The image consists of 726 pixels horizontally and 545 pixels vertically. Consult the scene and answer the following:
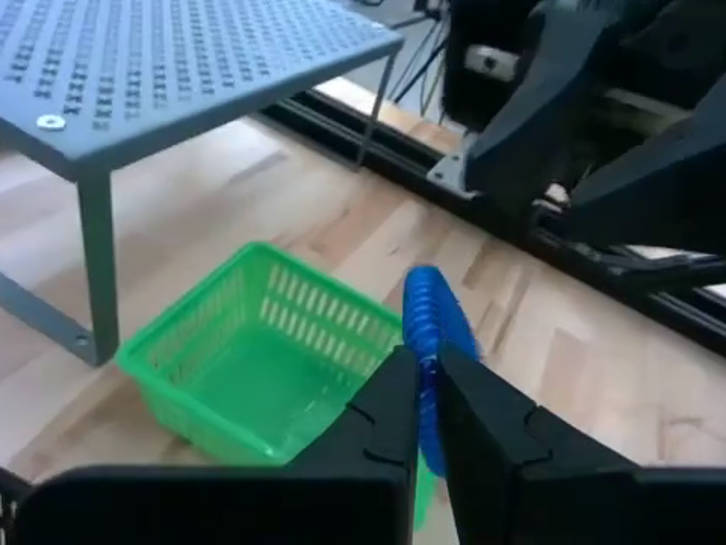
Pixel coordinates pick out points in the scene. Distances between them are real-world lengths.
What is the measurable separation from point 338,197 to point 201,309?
0.727 ft

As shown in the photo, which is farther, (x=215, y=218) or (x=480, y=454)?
(x=215, y=218)

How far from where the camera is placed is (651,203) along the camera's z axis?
0.398ft

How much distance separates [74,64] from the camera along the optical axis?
0.767ft

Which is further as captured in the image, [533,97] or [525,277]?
[525,277]

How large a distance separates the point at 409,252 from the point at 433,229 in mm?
50

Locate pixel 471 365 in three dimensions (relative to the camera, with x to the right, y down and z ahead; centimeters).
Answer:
(2.0, 1.8, 9.1)

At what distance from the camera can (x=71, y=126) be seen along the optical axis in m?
0.197

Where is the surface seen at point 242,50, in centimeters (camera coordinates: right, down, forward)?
(-7.3, -13.6, 30.3)

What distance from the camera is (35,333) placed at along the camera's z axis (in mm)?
277

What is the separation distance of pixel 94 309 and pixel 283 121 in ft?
1.121

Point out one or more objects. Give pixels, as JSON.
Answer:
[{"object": "blue coil ring", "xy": [427, 321]}]

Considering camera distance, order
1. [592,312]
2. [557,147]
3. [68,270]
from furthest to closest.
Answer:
[592,312]
[68,270]
[557,147]

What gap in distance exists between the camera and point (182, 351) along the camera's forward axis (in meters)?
0.260

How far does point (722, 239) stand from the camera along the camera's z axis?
142mm

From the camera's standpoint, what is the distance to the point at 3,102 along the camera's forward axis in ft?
0.643

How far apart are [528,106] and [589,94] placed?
0.040 metres

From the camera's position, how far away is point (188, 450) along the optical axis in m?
0.253
